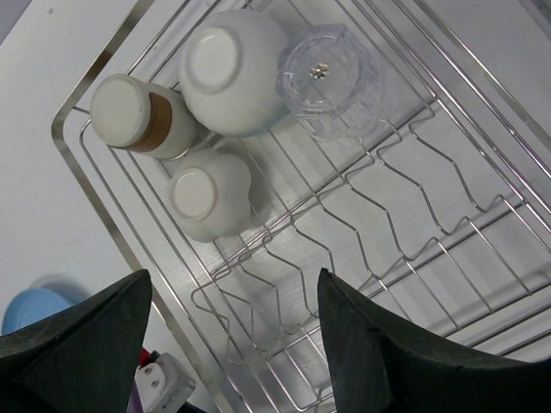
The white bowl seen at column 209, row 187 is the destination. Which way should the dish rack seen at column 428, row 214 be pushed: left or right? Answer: left
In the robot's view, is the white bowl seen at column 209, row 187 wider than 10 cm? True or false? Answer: false
